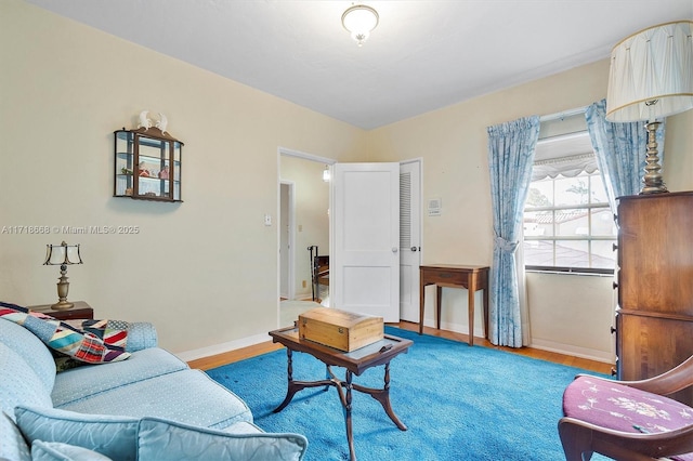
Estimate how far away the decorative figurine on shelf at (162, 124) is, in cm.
268.9
